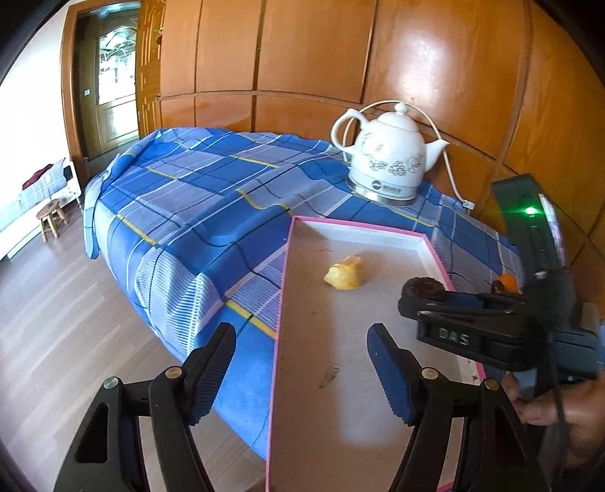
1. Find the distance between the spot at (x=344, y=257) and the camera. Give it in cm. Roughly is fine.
about 28 cm
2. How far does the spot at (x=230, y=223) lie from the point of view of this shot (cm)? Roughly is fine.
about 31 cm
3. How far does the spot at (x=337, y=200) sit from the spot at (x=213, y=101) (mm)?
about 764 mm
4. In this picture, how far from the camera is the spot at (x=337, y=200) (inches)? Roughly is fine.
about 15 in
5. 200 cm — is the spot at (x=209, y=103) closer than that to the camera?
yep
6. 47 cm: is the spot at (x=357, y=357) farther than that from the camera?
nope
